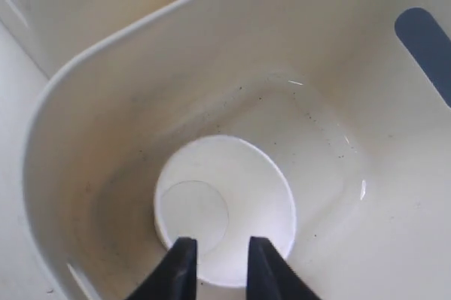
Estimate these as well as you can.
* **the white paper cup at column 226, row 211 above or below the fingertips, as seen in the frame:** above
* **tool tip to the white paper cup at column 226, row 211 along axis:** 12.6 cm
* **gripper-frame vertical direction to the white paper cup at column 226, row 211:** down
